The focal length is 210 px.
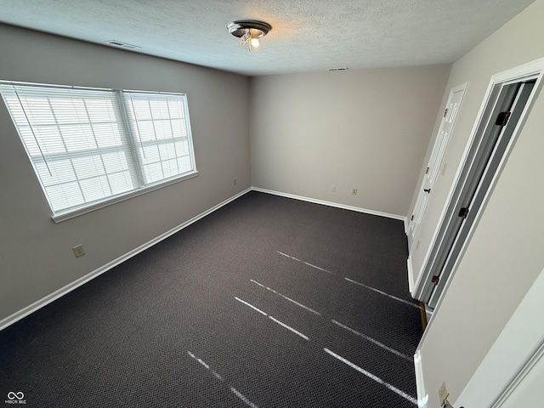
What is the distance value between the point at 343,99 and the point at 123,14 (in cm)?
298

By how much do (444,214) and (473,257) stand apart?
2.32ft

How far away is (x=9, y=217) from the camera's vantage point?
1.72m

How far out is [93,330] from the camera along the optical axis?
1.79 meters

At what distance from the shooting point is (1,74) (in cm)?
154

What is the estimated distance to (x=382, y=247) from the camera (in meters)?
2.90

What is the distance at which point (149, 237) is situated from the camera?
2.86 metres

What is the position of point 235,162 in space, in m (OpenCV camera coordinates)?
(-0.72, -0.81, 4.18)

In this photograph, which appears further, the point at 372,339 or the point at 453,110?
the point at 453,110

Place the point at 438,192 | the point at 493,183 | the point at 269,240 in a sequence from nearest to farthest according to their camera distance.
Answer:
the point at 493,183 → the point at 438,192 → the point at 269,240

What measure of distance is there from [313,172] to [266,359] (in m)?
3.18

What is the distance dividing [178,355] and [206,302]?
50cm

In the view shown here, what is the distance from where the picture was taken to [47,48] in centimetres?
171

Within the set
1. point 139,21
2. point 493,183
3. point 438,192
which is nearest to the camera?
point 493,183

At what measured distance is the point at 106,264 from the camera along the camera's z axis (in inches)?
95.9

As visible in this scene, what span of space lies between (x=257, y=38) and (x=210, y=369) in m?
2.47

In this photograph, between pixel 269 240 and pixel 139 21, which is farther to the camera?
pixel 269 240

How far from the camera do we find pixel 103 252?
94.0 inches

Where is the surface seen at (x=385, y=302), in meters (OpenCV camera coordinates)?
(1.10, 0.96, 2.08)

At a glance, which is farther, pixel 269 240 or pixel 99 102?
pixel 269 240

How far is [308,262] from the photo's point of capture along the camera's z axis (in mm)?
2609

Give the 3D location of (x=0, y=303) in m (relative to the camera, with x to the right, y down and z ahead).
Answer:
(-2.22, 0.81, 1.75)

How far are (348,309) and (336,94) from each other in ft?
10.2
